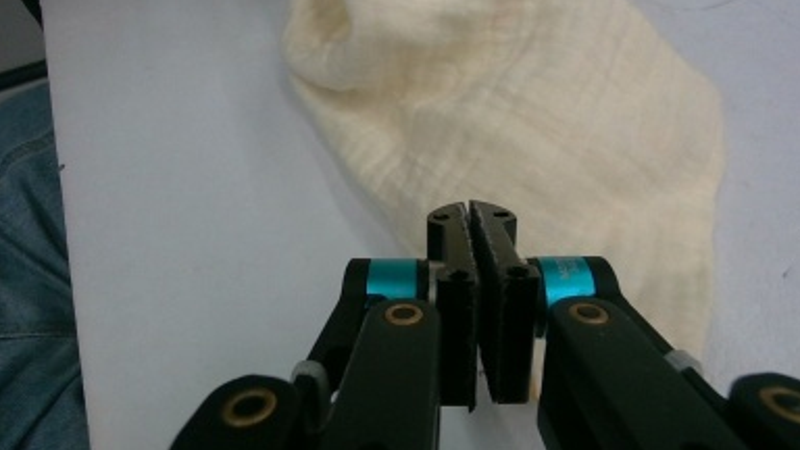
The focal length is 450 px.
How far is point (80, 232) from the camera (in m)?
0.167
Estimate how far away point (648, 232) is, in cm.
13.9
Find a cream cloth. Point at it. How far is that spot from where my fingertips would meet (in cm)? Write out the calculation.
Where the fingertips would meet: at (456, 250), depth ≈ 11.2 cm
Cream cloth: at (498, 90), depth ≈ 16.0 cm
Forward = object depth - fingertip depth = 16.0 - 11.2 = 4.8 cm
Right of the fingertips ≈ 1.9 cm
Down from the fingertips ≈ -5.4 cm
Straight-line distance = √(forward² + right² + down²) = √(4.8² + 1.9² + (-5.4)²) = 7.5 cm
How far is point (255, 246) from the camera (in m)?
0.156
